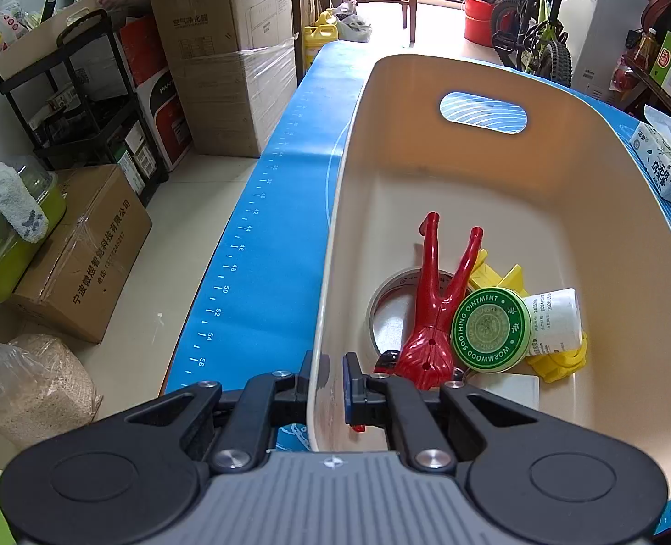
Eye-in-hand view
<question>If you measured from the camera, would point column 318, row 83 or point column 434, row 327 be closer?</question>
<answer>Point column 434, row 327.</answer>
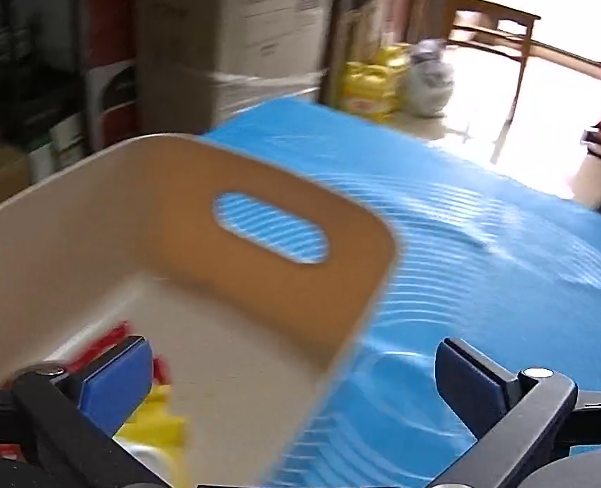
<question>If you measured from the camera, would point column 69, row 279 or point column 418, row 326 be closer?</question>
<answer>Point column 69, row 279.</answer>
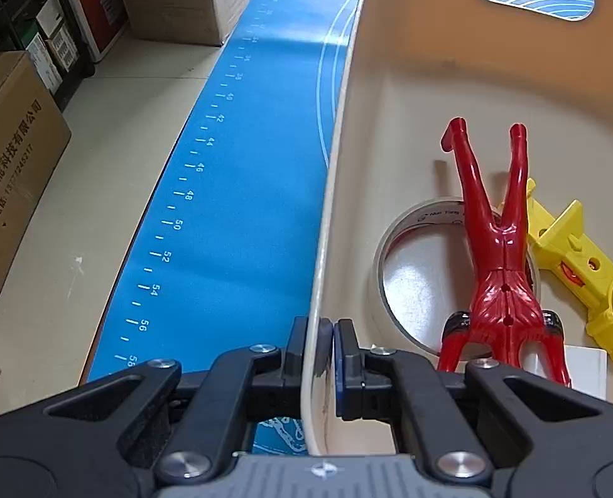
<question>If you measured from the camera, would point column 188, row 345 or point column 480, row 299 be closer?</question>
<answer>Point column 480, row 299.</answer>
